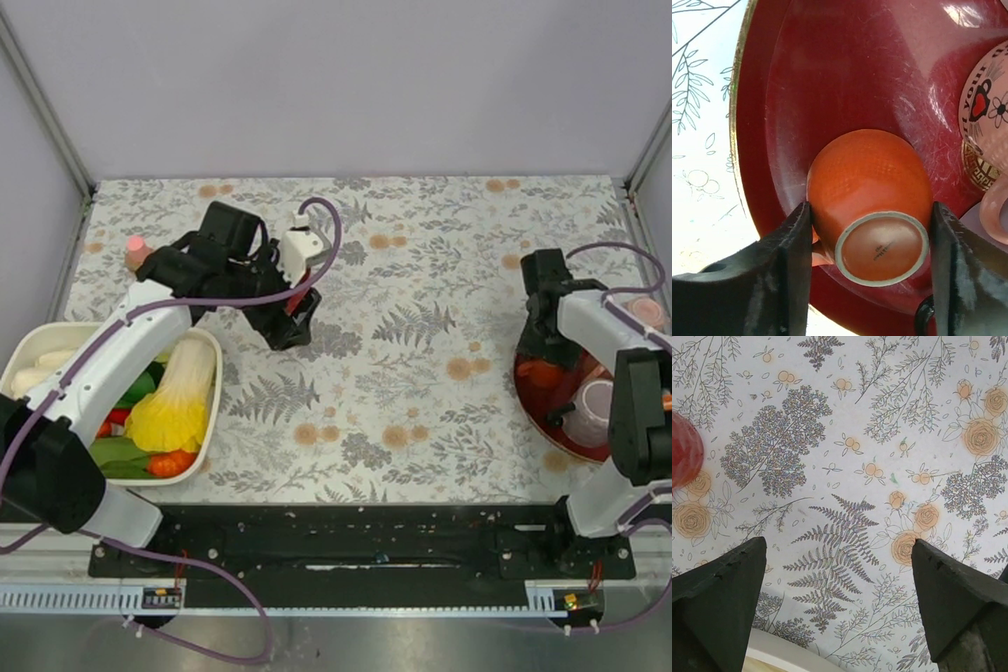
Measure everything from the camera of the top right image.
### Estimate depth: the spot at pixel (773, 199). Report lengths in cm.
16.4 cm

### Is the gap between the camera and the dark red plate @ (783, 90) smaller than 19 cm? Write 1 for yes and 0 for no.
1

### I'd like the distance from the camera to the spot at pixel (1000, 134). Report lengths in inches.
4.9 in

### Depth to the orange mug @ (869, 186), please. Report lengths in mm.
122 mm

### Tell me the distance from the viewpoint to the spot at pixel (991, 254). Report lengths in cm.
7.9 cm

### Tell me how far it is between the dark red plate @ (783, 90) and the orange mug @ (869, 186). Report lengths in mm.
64 mm

